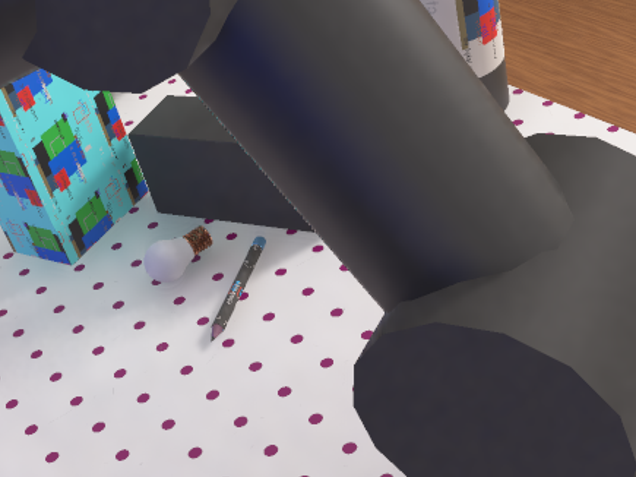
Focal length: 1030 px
The photo places the spot at x=46, y=297 at a depth of 74cm.
The vector from the pen @ x=237, y=287 to the bulb @ x=176, y=255 has a length of 5cm.
In camera coordinates, the box @ x=50, y=164 has a depth of 73cm.
The scene depth at the spot at x=67, y=248 is 76cm.
Between the spot at x=410, y=384 and the box @ x=50, y=164, the distance is 43cm.
The estimated depth of the pen @ x=237, y=287 from the camera is 69cm.
Given the bulb @ x=176, y=255 and the spot at x=410, y=384, the farther one from the lens is the bulb @ x=176, y=255.
Measured from the camera, the closer of the spot at x=369, y=205 and the spot at x=85, y=120 is the spot at x=369, y=205.
